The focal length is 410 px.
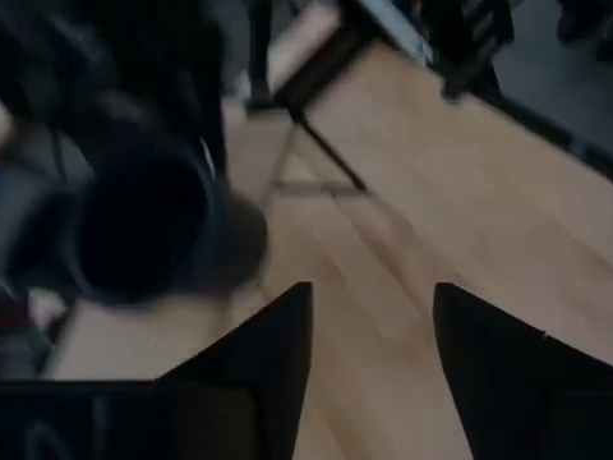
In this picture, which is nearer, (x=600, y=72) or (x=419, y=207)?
(x=419, y=207)

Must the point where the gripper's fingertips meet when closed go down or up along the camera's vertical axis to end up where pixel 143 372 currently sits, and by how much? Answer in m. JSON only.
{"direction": "down", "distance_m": 0.097}

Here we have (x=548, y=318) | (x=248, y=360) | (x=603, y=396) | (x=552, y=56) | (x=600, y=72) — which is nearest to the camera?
(x=603, y=396)

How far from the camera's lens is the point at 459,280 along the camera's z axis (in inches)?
14.80

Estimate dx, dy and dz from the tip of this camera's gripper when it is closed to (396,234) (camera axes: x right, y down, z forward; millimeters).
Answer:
(77, -15, 328)

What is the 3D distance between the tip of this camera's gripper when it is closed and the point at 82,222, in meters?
0.207

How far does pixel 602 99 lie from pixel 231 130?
1247 mm

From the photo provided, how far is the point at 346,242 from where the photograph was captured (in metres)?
0.468

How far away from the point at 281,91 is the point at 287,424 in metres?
0.614

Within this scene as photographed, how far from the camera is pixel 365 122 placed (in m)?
0.531

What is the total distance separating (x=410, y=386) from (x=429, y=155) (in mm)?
246

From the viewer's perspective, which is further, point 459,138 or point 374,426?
point 459,138

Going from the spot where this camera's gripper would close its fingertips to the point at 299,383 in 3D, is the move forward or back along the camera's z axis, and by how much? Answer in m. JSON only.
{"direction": "back", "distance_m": 0.020}

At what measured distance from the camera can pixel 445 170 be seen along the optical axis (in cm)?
43.4

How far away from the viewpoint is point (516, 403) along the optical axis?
0.208 feet

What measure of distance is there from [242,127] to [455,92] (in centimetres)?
24.4

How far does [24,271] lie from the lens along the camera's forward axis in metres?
0.348

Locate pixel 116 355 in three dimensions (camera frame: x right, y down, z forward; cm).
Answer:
(-16.7, 11.2, 38.1)

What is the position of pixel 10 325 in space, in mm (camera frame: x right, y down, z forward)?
(-1802, 584, 2677)

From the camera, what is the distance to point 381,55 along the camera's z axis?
0.568 m

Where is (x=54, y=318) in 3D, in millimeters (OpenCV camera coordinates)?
(-424, 150, 733)

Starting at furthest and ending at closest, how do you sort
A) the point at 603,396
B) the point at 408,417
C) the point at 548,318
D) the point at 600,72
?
the point at 600,72
the point at 408,417
the point at 548,318
the point at 603,396

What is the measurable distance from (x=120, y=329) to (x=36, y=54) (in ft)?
0.777

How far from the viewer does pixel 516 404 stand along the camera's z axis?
6.3cm

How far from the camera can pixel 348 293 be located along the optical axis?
0.440m

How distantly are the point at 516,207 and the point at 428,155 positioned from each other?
0.391ft

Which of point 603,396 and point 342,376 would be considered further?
point 342,376
